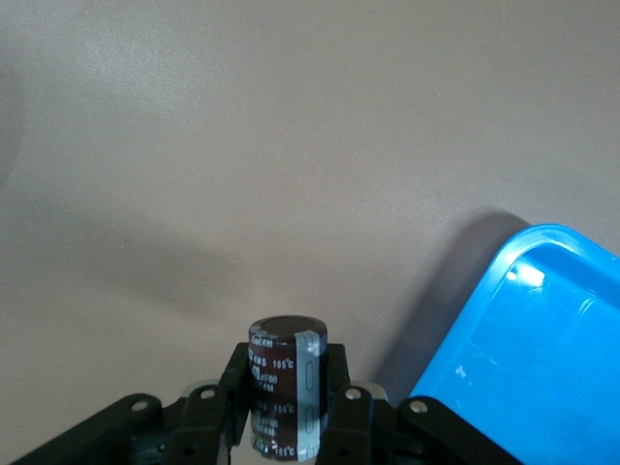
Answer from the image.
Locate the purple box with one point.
I don't see the purple box anywhere in the frame.
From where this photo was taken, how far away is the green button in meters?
The camera can't see the green button from here.
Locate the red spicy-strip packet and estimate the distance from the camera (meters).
I can't see the red spicy-strip packet here.
Estimate the camera's range to the electrolytic capacitor. Answer in meters.
0.132 m
